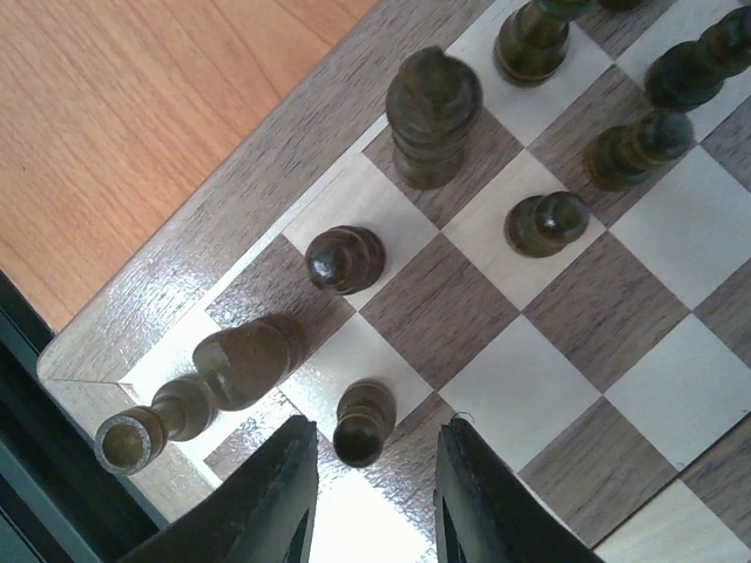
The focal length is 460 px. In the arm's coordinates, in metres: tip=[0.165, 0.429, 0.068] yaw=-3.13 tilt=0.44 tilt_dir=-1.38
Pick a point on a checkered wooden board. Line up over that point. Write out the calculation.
Checkered wooden board: at (595, 360)
Going straight down, the gripper lands at: (382, 436)
Error right in the picture ~ 0.052 m
Error up in the picture ~ 0.013 m
Picture right, in the arm's axes = (cos(yaw), sin(yaw)) = (cos(-3.13), sin(-3.13)) = (-1.000, -0.012)
Picture up, in the arm's axes = (-sin(yaw), cos(yaw)) = (0.012, -1.000)
Move = error right * picture right + error up * picture up = 0.052 * (-1.000, -0.012) + 0.013 * (0.012, -1.000) = (-0.052, -0.014) m
Target = tip + move = (0.165, 0.429) + (-0.052, -0.014) = (0.113, 0.415) m
Distance to move = sqrt((-0.052)**2 + (-0.014)**2) = 0.054 m
Lined up to begin with (within 0.02 m)? 0.054 >= 0.02, so no
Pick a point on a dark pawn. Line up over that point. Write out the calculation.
Dark pawn: at (687, 76)
Going straight down, the gripper lands at: (382, 436)
Error right in the picture ~ 0.067 m
Error up in the picture ~ 0.080 m
Picture right, in the arm's axes = (cos(yaw), sin(yaw)) = (cos(-3.13), sin(-3.13)) = (-1.000, -0.012)
Picture up, in the arm's axes = (-sin(yaw), cos(yaw)) = (0.012, -1.000)
Move = error right * picture right + error up * picture up = 0.067 * (-1.000, -0.012) + 0.080 * (0.012, -1.000) = (-0.066, -0.081) m
Target = tip + move = (0.165, 0.429) + (-0.066, -0.081) = (0.099, 0.348) m
Distance to move = sqrt((-0.066)**2 + (-0.081)**2) = 0.104 m
Lined up to begin with (within 0.02 m)? 0.104 >= 0.02, so no
